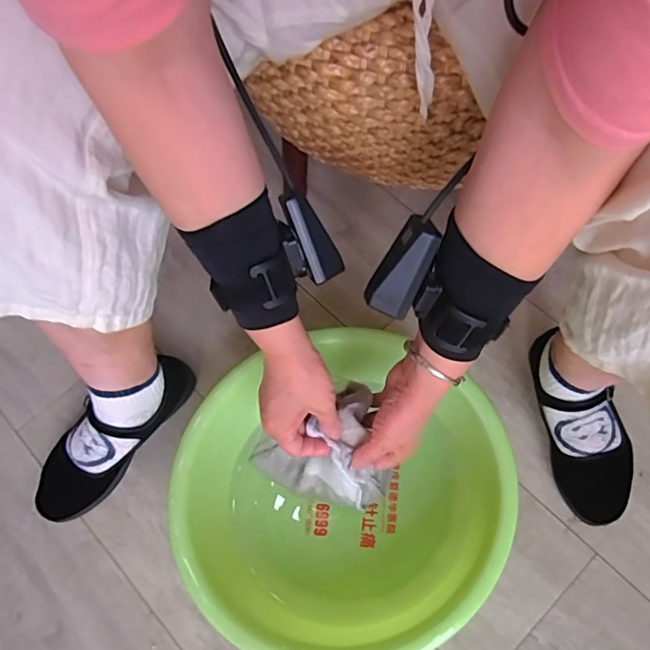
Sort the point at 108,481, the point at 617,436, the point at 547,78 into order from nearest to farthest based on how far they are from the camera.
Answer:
the point at 547,78
the point at 617,436
the point at 108,481

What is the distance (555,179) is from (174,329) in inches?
21.76

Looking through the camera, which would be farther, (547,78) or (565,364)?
(565,364)

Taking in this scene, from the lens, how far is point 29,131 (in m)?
0.340

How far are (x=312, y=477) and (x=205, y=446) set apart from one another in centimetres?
12.0

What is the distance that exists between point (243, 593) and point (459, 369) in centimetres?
31.0

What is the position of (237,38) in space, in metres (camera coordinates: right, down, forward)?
(-0.056, -0.191, 0.400)

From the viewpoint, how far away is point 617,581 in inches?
19.06

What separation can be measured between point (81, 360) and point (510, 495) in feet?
1.443

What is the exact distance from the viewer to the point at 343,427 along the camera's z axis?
1.554 ft

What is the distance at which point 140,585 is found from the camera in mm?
574

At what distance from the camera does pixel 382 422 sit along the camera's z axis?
1.404 feet

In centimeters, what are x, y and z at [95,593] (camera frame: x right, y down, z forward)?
(-26.1, 31.2, 57.3)

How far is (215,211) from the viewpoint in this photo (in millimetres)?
350

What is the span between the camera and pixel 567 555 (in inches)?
20.00

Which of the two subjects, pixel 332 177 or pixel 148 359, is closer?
pixel 148 359

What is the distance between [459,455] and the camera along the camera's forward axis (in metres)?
0.565

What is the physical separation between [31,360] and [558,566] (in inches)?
28.34

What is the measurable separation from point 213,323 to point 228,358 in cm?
5.3

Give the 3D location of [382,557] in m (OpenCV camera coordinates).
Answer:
(0.066, 0.264, 0.532)

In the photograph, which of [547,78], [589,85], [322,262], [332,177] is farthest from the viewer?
[332,177]

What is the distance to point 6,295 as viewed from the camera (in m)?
0.440

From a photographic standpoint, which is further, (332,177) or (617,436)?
(332,177)
